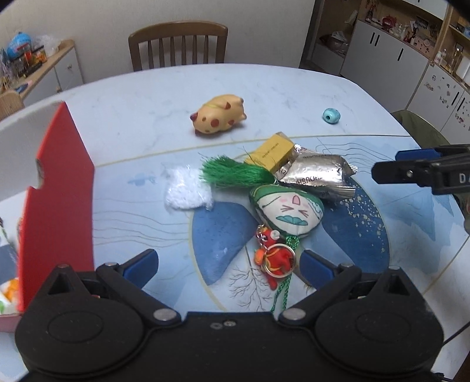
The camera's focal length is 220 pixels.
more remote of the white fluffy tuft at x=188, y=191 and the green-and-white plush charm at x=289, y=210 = white fluffy tuft
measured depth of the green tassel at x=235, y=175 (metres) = 0.223
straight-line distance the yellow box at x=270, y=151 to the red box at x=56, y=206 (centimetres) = 22.2
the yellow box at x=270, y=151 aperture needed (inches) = 1.4
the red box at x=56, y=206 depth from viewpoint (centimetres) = 13.3
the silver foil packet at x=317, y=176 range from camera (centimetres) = 22.4
